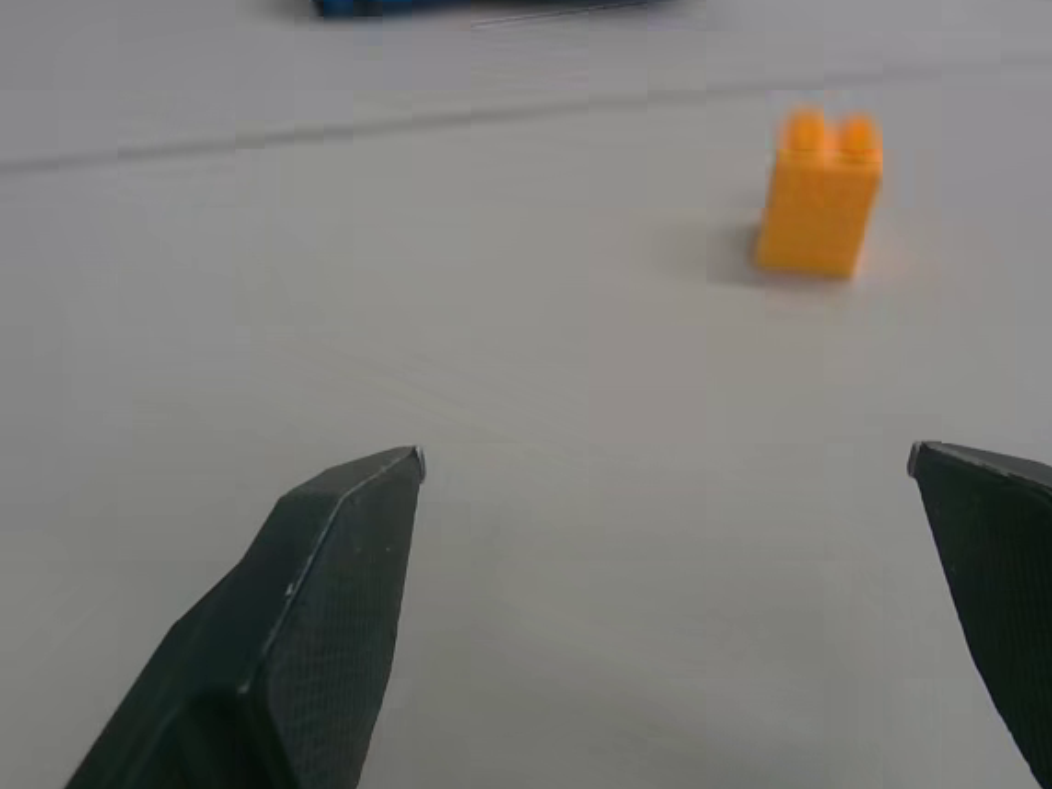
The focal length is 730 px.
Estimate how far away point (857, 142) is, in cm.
21.2
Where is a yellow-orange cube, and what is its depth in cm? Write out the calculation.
Position in the image: (821, 194)
Endpoints: (806, 276), (834, 122)
Size in pixels = sqrt((834 - 806)**2 + (276 - 122)**2) = 157 px
Actual size ~ 4.6 cm
Distance = focal length * actual size / size in pixels = 730 * 4.6 / 157 = 21.4 cm
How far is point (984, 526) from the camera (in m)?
0.084
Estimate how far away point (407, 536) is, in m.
0.095
